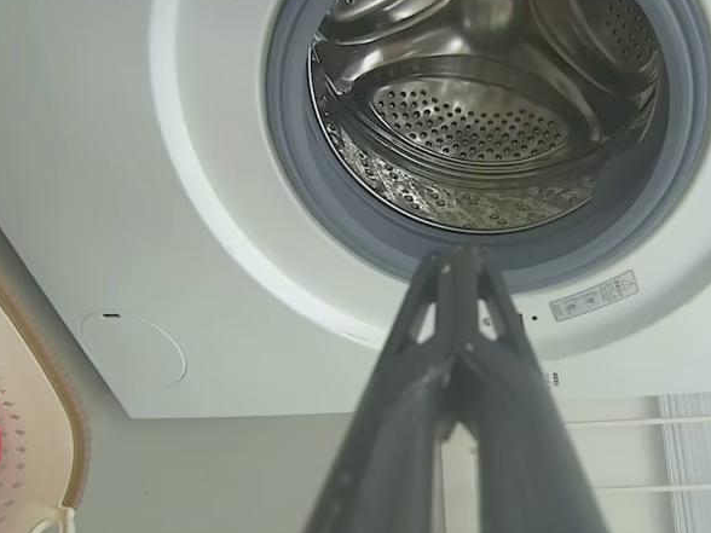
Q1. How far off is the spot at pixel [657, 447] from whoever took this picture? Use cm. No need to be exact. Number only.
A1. 190

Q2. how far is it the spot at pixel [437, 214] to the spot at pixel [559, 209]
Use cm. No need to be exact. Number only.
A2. 12

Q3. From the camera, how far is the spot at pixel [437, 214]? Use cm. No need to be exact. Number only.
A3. 57

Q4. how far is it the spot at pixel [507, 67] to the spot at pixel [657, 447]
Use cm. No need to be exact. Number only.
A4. 164

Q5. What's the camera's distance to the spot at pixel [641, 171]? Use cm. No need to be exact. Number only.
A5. 45

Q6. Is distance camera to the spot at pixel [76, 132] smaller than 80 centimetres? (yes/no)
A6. yes

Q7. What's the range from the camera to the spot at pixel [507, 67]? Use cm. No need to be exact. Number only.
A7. 79

